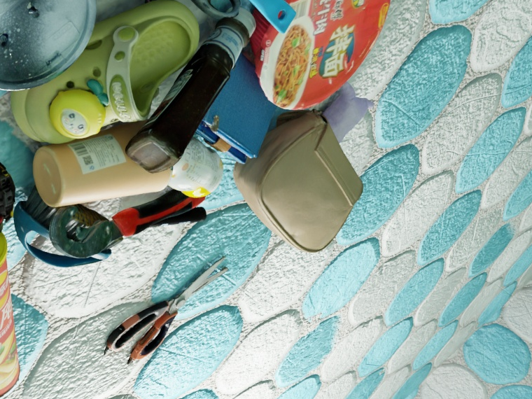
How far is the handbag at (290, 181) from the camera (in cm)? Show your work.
Edge pixels: (262, 141), (347, 218)
Physical span across the view ≈ 15.4 cm
Apparent span = √((347 − 262)² + (218 − 141)²) = 115 px
Focal length ≈ 640 px
Depth = focal length × physical span ÷ apparent span = 640 × 15.4 ÷ 115 = 85.7 cm
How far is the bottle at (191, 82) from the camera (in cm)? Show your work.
Edge pixels: (252, 16), (141, 167)
Physical span across the view ≈ 18.3 cm
Apparent span = √((252 − 141)² + (167 − 16)²) = 187 px
Depth = focal length × physical span ÷ apparent span = 640 × 18.3 ÷ 187 = 62.6 cm
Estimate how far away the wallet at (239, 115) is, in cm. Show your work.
Edge pixels: (252, 64), (208, 143)
Physical span across the view ≈ 10.3 cm
Apparent span = √((252 − 208)² + (143 − 64)²) = 90 px
Depth = focal length × physical span ÷ apparent span = 640 × 10.3 ÷ 90 = 73.2 cm
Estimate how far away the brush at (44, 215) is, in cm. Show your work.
Edge pixels: (13, 213), (111, 252)
Physical span across the view ≈ 11.1 cm
Apparent span = √((111 − 13)² + (252 − 213)²) = 105 px
Depth = focal length × physical span ÷ apparent span = 640 × 11.1 ÷ 105 = 67.7 cm
